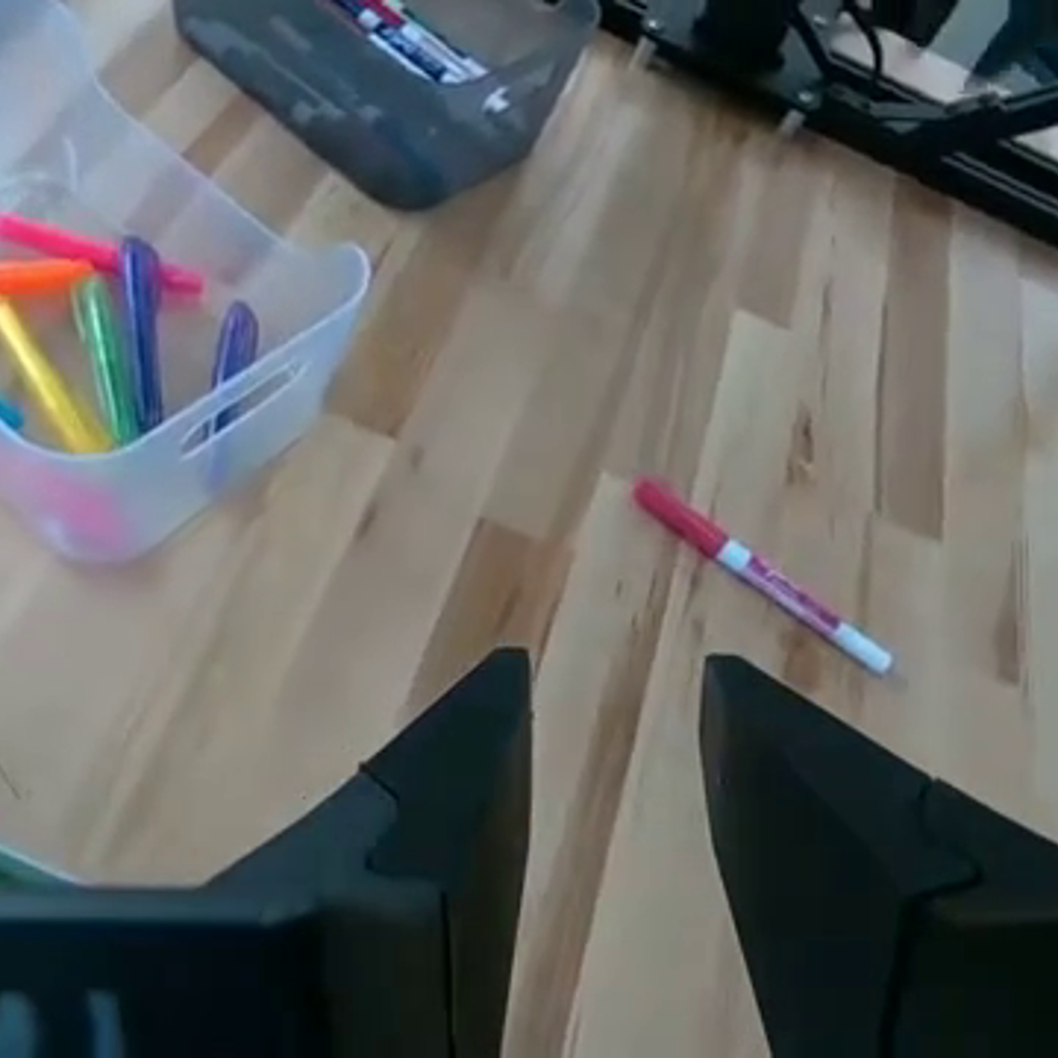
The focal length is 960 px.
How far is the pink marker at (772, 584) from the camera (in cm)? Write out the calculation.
Physical size ~ 13.9 cm
Opposite edges: (635, 483), (888, 671)
Size in pixels = sqrt((888 - 635)**2 + (671 - 483)**2) = 315 px
Depth = focal length * physical size / size in pixels = 960 * 13.9 / 315 = 42.4 cm
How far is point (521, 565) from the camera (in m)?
0.394
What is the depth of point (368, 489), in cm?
39.0
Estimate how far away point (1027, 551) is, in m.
0.493
